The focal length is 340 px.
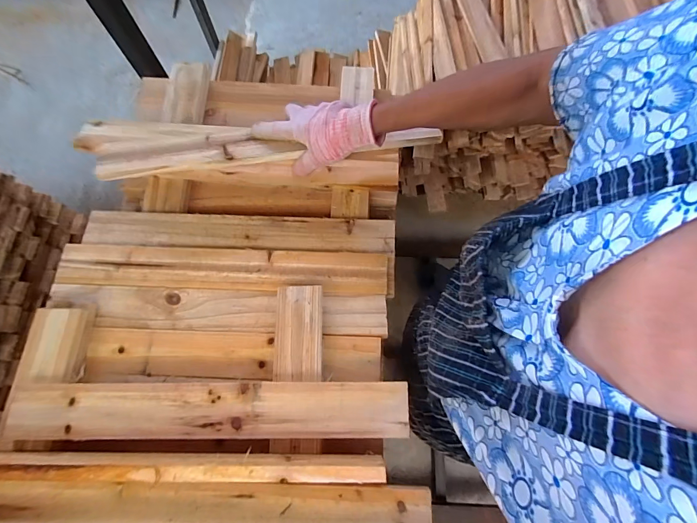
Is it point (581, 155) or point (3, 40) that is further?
point (3, 40)

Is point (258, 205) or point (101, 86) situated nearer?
point (258, 205)

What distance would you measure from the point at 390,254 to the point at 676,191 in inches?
14.51

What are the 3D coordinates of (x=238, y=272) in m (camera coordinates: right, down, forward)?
(-0.164, 0.016, 0.508)

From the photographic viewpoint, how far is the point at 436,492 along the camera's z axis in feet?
3.625

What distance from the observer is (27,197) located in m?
0.971

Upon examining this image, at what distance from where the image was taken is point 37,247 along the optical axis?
1.007m

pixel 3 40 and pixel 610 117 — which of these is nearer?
pixel 610 117

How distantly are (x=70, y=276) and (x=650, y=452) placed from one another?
66.1 centimetres

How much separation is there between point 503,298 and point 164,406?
0.401 metres

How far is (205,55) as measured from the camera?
1.924 meters

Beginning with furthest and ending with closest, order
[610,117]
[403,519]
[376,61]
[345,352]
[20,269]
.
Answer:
[376,61] → [20,269] → [345,352] → [403,519] → [610,117]

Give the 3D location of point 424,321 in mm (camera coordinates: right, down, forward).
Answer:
(104, 82, 467)

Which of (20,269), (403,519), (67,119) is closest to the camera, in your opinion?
(403,519)

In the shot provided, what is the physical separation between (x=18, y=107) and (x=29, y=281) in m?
1.275

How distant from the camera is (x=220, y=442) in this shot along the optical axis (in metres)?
0.408

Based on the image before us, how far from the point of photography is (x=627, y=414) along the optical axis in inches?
6.75

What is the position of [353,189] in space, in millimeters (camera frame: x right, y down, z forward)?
(8, -123, 576)

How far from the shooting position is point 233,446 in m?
0.407

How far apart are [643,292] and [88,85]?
7.411 feet

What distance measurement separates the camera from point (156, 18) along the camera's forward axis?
175.9cm

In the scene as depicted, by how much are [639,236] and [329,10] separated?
2.018 metres

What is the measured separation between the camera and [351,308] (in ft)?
1.619
